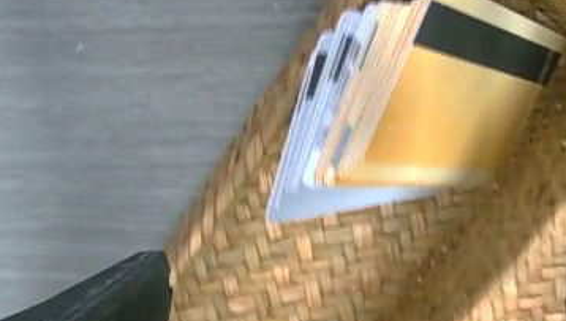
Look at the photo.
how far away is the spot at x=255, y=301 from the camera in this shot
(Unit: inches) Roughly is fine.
11 in

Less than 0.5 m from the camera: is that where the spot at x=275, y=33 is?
yes

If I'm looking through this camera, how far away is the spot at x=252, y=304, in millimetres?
272 mm

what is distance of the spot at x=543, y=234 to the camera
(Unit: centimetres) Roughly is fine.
20 cm

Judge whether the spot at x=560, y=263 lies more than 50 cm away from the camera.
no

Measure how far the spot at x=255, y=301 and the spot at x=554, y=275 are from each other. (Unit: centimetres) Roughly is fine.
12 cm

